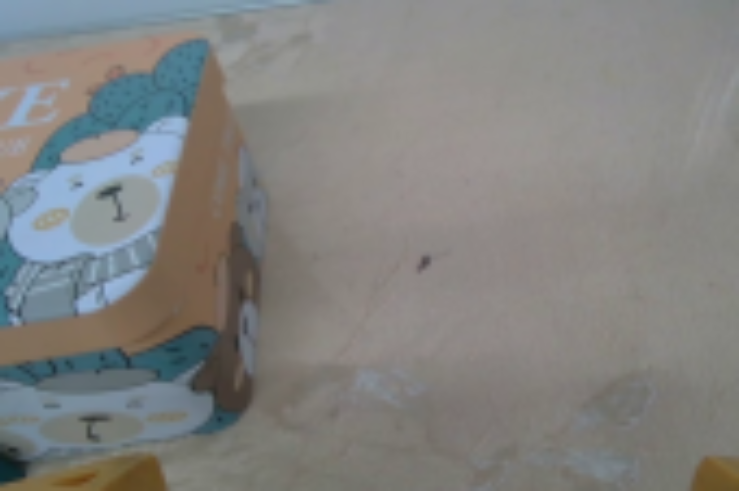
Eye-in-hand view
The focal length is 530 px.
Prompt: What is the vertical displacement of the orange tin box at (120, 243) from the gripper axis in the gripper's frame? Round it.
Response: Estimate: 3 centimetres up.

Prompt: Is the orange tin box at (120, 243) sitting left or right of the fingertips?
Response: It's left for the orange tin box at (120, 243).

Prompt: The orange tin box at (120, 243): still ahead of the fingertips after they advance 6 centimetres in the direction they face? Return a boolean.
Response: false

